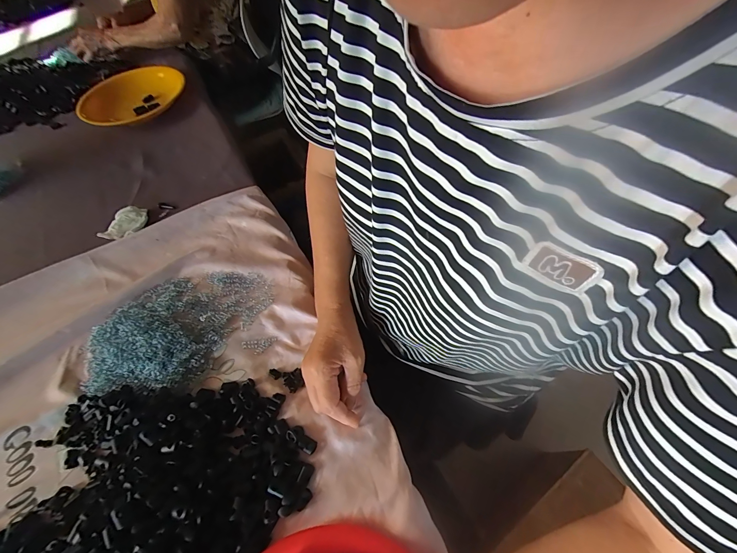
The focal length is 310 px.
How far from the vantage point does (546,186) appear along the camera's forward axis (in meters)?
0.152

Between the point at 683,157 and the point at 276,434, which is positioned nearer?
the point at 683,157

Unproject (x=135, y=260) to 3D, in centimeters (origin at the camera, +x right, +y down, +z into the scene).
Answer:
(-38.5, -2.6, 51.5)

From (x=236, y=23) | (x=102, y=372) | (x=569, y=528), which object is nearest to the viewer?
(x=569, y=528)

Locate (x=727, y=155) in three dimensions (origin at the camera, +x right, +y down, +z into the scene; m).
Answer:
(0.121, -0.041, 0.106)

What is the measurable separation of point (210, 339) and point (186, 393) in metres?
0.072

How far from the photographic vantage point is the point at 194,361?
0.414 meters

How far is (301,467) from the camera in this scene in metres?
0.351

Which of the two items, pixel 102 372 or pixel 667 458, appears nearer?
pixel 667 458

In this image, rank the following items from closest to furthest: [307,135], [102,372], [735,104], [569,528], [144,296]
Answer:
[735,104], [569,528], [307,135], [102,372], [144,296]

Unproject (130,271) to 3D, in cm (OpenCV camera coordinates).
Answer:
(-38.5, -0.9, 50.6)

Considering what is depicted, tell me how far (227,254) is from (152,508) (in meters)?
0.340

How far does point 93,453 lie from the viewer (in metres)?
0.368

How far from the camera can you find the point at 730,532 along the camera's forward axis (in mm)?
151

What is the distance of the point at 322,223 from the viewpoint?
0.424 m

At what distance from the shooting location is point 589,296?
0.166m

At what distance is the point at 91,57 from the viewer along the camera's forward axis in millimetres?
768

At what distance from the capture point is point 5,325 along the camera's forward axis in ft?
1.555

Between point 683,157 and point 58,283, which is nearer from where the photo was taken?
point 683,157

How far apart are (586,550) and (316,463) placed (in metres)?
0.254

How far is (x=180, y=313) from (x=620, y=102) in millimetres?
514

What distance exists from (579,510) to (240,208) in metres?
0.797

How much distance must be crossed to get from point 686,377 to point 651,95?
0.127m
